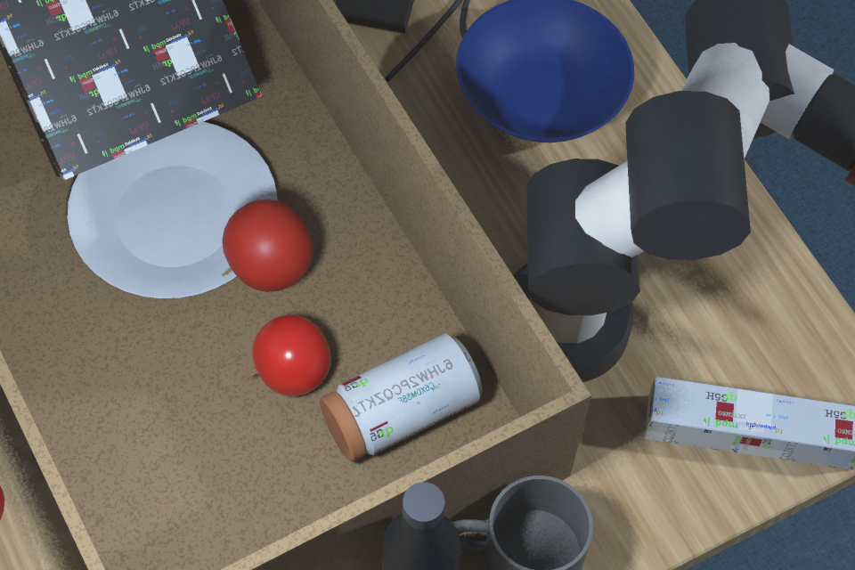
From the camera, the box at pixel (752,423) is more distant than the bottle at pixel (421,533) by 0.7 feet.
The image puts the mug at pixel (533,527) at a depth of 4.6 feet.
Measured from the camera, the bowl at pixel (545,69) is 5.3 feet away.
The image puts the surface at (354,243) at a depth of 5.0 feet.
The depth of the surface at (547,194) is 4.4 feet.
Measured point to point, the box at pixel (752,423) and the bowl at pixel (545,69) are 1.4 feet apart.
